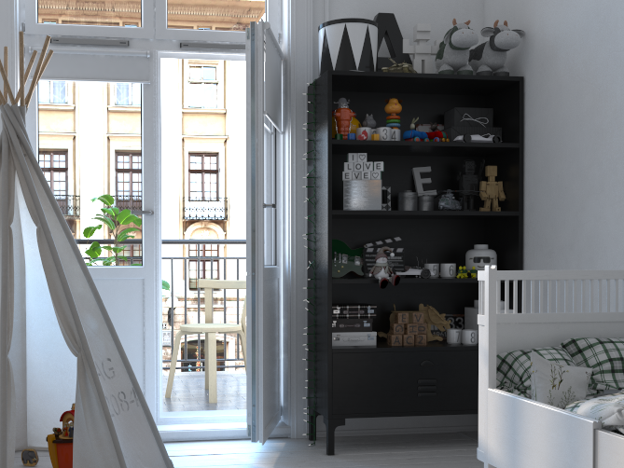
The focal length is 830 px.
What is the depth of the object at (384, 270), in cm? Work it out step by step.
Endpoints: (380, 247), (394, 285)
True span ≈ 17.7 cm
Apparent span = √((394 − 380)² + (285 − 247)²) = 40 px
Distance = focal length × true span / apparent span = 830 × 17.7 / 40 = 367.3 cm
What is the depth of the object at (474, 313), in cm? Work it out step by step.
Endpoints: (463, 331), (504, 301)
True span ≈ 23.6 cm
Apparent span = √((504 − 463)² + (331 − 301)²) = 51 px
Distance = focal length × true span / apparent span = 830 × 23.6 / 51 = 384.1 cm
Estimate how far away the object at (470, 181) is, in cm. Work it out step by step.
Endpoints: (472, 159), (465, 210)
True span ≈ 24.3 cm
Apparent span = √((472 − 465)² + (210 − 159)²) = 51 px
Distance = focal length × true span / apparent span = 830 × 24.3 / 51 = 395.5 cm
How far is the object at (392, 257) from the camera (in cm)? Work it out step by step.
Endpoints: (362, 256), (403, 256)
True span ≈ 19.0 cm
Apparent span = 403 − 362 = 41 px
Distance = focal length × true span / apparent span = 830 × 19.0 / 41 = 384.6 cm
